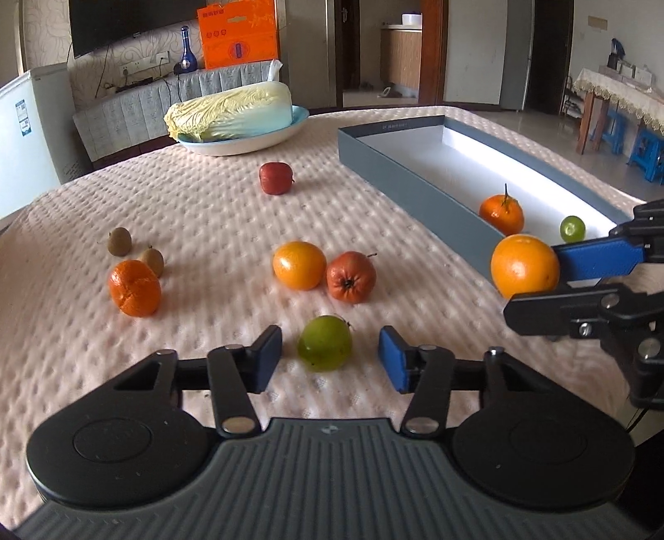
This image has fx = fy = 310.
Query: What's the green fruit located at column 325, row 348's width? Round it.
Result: About 3cm
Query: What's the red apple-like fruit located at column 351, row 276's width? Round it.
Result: About 3cm
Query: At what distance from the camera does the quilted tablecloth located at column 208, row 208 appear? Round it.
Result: About 29cm
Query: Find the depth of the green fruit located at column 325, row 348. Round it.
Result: About 15cm
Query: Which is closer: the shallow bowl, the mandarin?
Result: The mandarin
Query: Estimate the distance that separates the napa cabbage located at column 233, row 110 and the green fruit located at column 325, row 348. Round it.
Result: About 37cm
